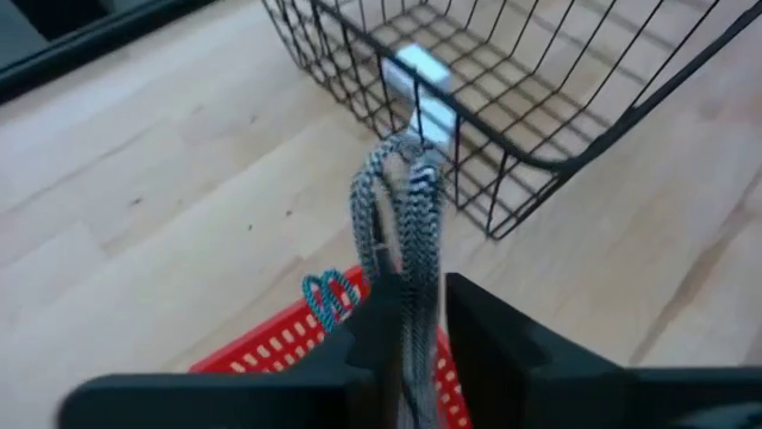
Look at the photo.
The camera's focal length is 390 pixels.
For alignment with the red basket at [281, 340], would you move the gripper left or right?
left
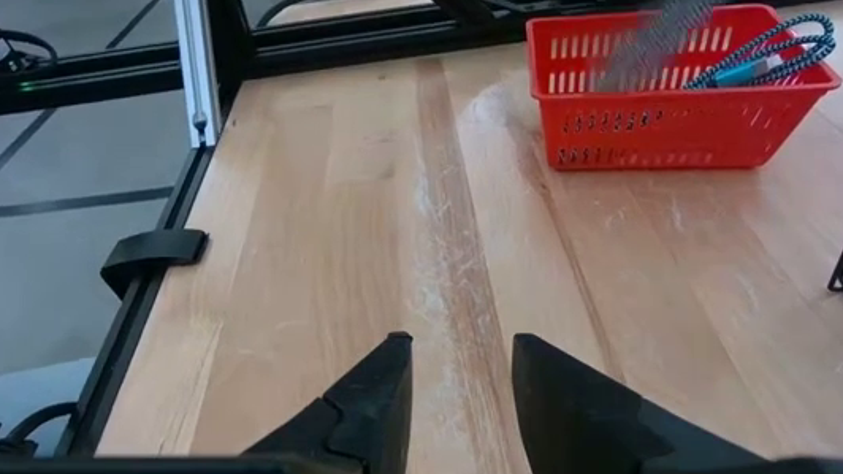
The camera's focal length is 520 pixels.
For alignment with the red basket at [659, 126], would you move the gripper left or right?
right
